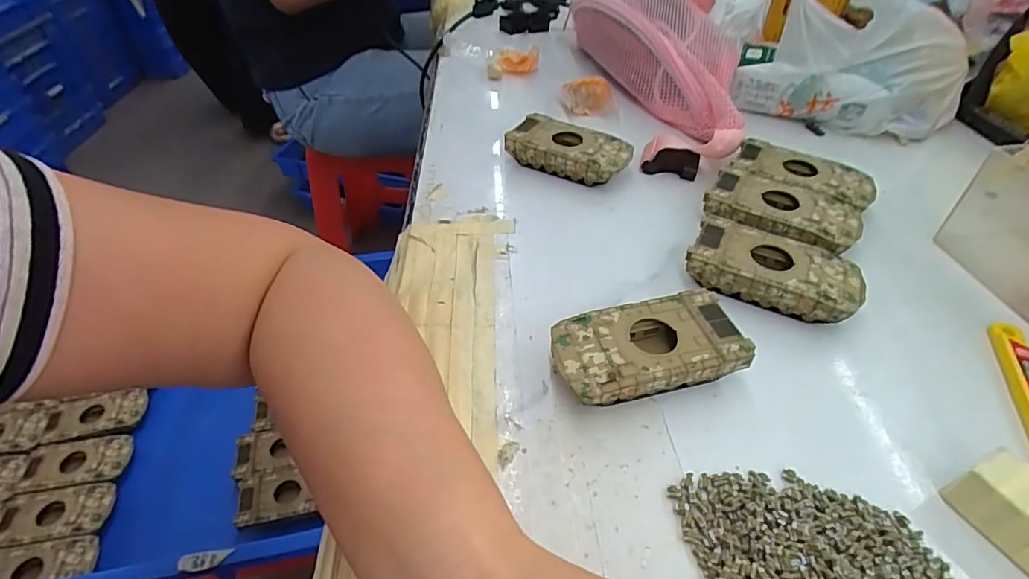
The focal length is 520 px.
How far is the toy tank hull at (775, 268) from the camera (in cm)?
32.3
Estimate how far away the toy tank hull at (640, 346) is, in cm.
27.9
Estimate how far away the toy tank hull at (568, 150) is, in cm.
42.1
